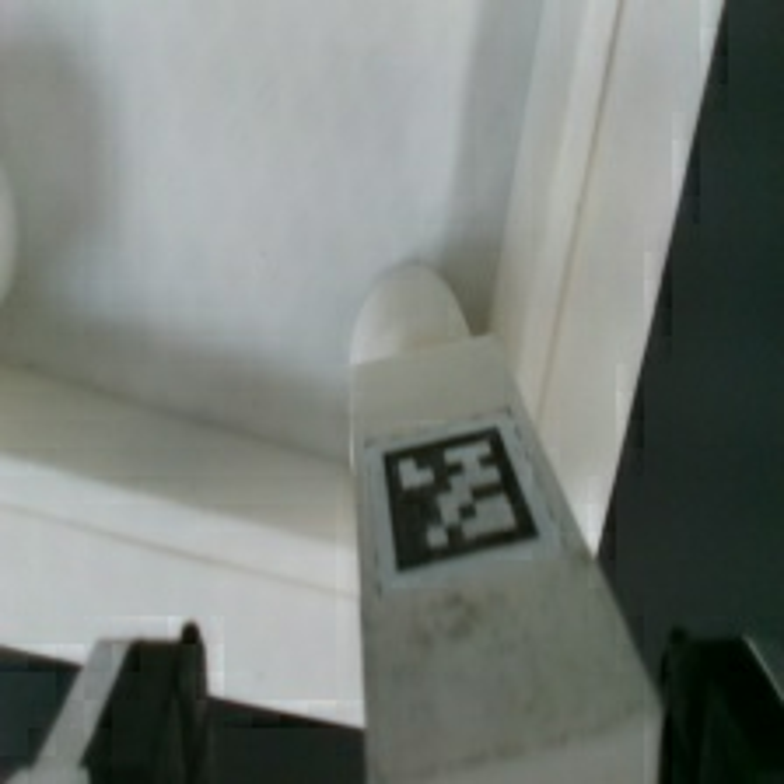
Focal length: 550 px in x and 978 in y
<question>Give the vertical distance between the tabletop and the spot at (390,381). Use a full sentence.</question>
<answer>Measured up from the tabletop, the spot at (390,381) is at 0.041 m.</answer>
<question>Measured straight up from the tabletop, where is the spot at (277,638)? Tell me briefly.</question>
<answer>The spot at (277,638) is 0.026 m above the tabletop.</answer>
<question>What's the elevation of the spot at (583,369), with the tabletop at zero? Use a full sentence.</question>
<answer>Relative to the tabletop, the height of the spot at (583,369) is 0.028 m.</answer>
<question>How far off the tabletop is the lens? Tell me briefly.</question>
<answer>The camera is 0.139 m above the tabletop.</answer>
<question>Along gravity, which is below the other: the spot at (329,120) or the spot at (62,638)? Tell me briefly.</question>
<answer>The one that's lower is the spot at (329,120).</answer>
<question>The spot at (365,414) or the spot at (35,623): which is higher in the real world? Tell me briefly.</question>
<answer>The one that's higher is the spot at (365,414).</answer>
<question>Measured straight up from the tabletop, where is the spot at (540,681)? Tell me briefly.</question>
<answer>The spot at (540,681) is 0.091 m above the tabletop.</answer>
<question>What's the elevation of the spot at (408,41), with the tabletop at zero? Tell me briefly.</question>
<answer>The spot at (408,41) is 0.000 m above the tabletop.</answer>
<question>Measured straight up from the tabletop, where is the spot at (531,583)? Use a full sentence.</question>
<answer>Measured up from the tabletop, the spot at (531,583) is at 0.081 m.</answer>
